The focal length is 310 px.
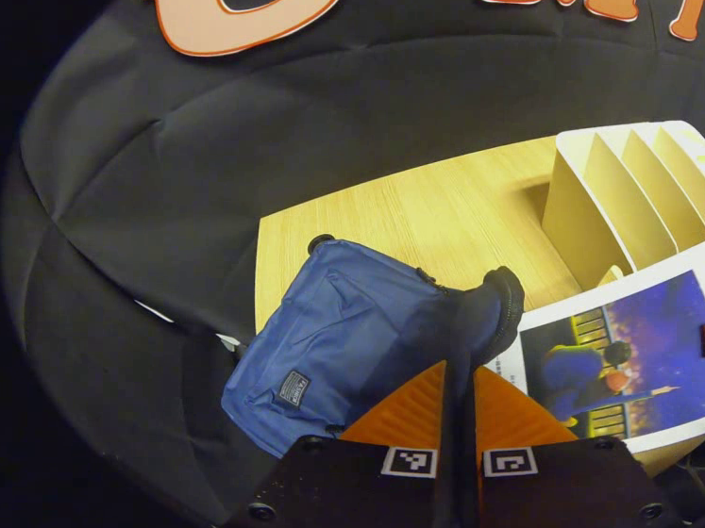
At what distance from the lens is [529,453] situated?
58 mm

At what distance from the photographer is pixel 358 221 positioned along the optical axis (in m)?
0.581

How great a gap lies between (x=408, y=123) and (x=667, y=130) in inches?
19.44

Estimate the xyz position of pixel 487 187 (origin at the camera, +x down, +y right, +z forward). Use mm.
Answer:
(-172, 257, 526)

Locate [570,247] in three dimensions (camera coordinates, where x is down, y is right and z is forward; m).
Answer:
(-0.025, 0.319, 0.361)

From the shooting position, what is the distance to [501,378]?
0.114 metres

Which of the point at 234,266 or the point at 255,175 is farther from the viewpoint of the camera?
the point at 234,266

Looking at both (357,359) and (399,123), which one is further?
(399,123)

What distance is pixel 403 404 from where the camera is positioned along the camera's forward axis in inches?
4.07

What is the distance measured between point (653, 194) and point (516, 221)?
0.256 meters

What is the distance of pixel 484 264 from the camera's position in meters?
0.444

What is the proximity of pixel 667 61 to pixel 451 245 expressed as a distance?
785mm

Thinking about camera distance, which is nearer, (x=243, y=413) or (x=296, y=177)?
(x=243, y=413)

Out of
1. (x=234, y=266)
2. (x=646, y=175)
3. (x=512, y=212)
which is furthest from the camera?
(x=234, y=266)

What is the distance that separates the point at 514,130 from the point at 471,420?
2.116 ft

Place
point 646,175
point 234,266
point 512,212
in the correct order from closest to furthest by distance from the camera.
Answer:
1. point 646,175
2. point 512,212
3. point 234,266

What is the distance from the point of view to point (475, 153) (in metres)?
0.577

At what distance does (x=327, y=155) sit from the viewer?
533 millimetres

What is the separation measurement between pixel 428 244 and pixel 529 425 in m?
0.443

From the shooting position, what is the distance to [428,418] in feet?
0.302

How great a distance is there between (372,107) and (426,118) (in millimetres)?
105

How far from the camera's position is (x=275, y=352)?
0.361 metres

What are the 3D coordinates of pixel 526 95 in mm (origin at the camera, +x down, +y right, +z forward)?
(-371, 305, 421)
